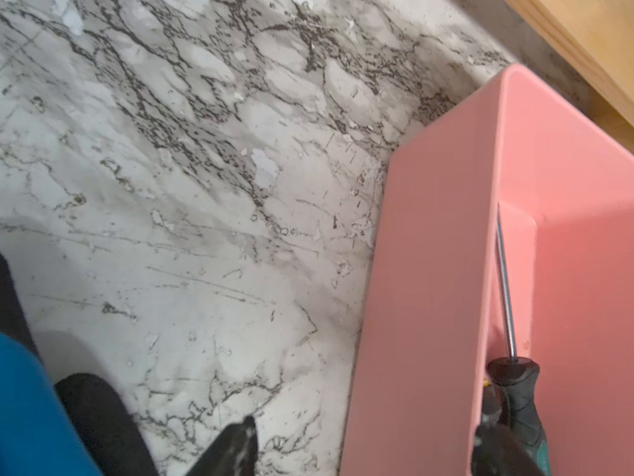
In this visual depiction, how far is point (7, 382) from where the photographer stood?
0.117 m

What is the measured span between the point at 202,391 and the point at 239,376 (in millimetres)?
15

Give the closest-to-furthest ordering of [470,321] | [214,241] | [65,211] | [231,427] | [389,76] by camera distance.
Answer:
[231,427] < [470,321] < [65,211] < [214,241] < [389,76]

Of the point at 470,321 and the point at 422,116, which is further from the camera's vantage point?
the point at 422,116

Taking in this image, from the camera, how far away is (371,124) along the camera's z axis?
0.222 meters

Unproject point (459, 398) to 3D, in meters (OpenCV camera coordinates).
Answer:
(0.048, 0.050, 0.133)

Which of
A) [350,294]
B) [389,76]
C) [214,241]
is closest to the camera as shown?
[214,241]

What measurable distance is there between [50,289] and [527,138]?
0.704 feet

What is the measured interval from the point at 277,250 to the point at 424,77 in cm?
14.2

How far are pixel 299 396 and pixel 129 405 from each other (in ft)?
0.226

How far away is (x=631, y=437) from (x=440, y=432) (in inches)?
5.75

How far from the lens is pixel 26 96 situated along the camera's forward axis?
0.153m

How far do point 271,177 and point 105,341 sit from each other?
8.9 centimetres

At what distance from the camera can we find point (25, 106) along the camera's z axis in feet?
0.500

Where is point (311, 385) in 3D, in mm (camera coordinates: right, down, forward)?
(-1, 64, 194)

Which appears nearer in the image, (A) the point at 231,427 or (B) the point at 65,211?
(A) the point at 231,427

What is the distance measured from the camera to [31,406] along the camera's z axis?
0.388 feet

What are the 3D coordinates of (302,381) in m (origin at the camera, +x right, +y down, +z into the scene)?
(-0.005, 0.062, 0.192)

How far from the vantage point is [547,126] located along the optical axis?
0.600ft

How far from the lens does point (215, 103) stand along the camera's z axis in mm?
183

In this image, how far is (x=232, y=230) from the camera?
7.19 inches

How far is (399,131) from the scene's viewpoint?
0.757 feet

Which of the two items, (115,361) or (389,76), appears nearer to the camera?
(115,361)
